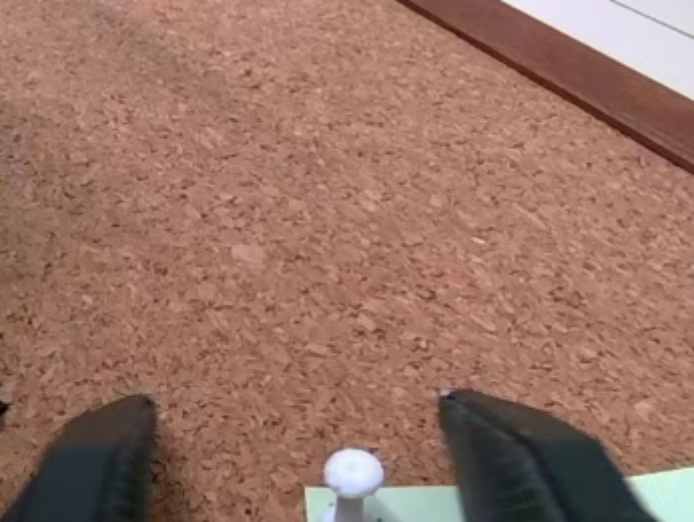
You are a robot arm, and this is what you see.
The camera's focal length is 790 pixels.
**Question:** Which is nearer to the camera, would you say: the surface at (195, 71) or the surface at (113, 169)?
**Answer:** Pretty sure it's the surface at (113, 169).

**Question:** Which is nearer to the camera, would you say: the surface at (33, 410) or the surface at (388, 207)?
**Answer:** Pretty sure it's the surface at (33, 410).

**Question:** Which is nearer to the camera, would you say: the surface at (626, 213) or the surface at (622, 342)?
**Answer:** Pretty sure it's the surface at (622, 342).

